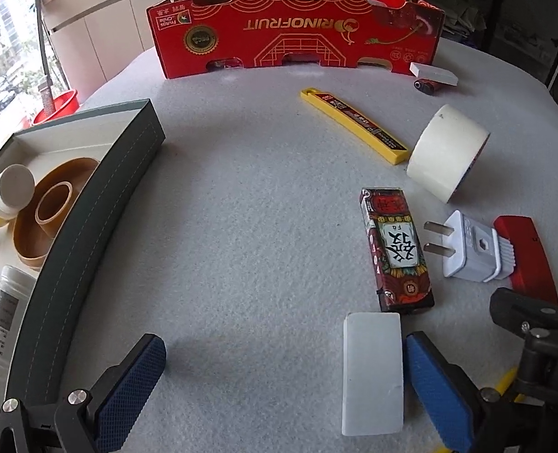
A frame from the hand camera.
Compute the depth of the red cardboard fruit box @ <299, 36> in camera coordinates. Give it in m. Somewhere near 0.226 metres.
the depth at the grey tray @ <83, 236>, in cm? The depth is 11.7 centimetres.
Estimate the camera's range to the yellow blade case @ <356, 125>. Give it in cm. Depth: 17.7 centimetres.
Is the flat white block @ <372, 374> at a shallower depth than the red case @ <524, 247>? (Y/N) Y
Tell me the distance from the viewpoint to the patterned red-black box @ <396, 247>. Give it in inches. Roughly 4.7 inches from the viewpoint.
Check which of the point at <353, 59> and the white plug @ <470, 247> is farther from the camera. It would be the point at <353, 59>.
